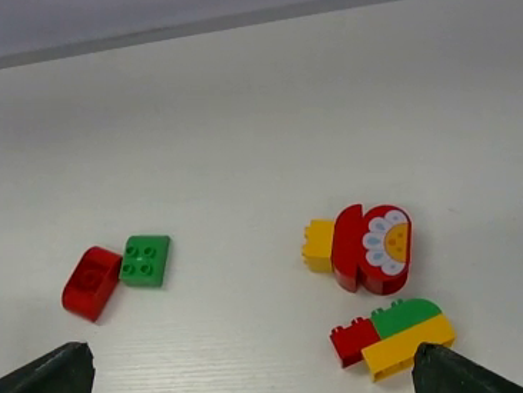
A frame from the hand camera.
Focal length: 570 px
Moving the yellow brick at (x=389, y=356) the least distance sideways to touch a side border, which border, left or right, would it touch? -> right
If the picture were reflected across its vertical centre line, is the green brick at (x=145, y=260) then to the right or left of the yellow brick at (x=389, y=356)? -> right
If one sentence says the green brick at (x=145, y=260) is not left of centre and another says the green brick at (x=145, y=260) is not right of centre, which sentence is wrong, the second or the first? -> the first
